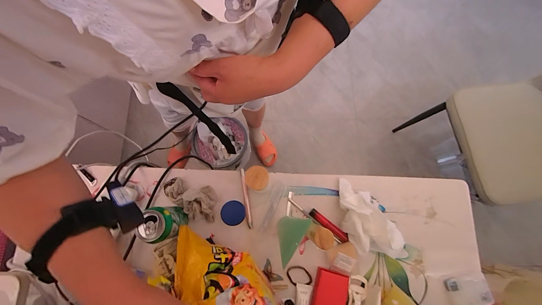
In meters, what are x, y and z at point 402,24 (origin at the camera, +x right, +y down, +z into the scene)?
(0.932, -0.906, 1.635)

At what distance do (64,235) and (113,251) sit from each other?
0.170 feet

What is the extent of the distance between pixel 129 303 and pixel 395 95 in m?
1.54

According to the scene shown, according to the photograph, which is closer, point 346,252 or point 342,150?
point 346,252

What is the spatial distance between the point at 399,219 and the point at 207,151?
0.80 m

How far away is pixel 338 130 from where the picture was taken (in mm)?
1357

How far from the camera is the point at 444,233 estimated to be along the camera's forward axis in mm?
512

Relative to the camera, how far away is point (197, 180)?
536mm

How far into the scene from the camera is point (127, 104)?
1.35 metres

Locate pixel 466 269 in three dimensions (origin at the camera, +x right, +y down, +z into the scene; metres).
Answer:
(0.414, 0.248, 0.490)

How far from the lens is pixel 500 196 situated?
820 mm

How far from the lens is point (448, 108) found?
3.019 ft

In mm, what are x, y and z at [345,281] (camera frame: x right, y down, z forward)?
(151, 264, 471)

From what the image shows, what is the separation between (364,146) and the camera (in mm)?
1327

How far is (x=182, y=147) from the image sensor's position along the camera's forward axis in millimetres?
1273

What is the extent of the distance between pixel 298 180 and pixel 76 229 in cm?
39.7

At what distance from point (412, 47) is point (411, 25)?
0.20 m

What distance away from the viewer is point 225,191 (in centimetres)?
53.3

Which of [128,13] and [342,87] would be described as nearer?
[128,13]

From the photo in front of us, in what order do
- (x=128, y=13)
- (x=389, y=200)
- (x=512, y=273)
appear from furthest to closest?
(x=512, y=273) → (x=389, y=200) → (x=128, y=13)

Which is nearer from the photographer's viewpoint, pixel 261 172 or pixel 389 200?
pixel 261 172

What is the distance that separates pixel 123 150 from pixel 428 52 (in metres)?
1.98

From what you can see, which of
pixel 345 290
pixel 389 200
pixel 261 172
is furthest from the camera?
pixel 389 200
